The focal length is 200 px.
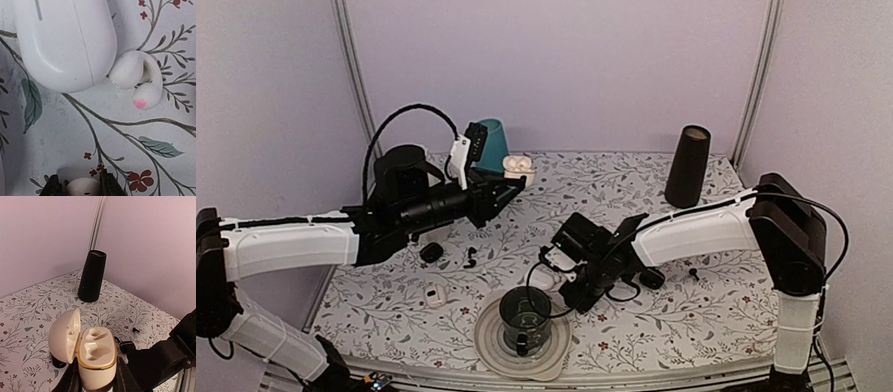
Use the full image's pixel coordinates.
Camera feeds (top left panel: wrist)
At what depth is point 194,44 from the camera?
0.310ft

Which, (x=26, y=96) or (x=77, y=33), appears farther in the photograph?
(x=26, y=96)

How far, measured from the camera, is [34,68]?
70 millimetres

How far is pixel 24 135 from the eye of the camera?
9.2 cm

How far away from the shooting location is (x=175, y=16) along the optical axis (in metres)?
0.092

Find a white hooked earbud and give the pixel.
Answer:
[141,80]

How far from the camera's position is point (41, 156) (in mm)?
94

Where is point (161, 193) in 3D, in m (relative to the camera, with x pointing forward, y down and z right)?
(0.103, 0.057, 0.038)

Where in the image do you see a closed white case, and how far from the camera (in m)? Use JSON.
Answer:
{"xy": [63, 14], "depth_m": 0.065}

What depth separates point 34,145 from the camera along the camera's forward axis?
3.68 inches

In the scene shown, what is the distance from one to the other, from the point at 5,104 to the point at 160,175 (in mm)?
92

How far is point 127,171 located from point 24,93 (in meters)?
0.066

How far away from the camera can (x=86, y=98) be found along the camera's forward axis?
0.093 meters

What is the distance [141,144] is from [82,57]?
56 millimetres

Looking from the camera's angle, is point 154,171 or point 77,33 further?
point 154,171

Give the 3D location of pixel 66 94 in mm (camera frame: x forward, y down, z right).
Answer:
(92, -2, -15)

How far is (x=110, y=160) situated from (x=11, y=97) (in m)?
0.059

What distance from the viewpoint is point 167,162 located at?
10.1 cm

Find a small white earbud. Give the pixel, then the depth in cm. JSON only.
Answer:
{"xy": [83, 191], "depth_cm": 8.7}
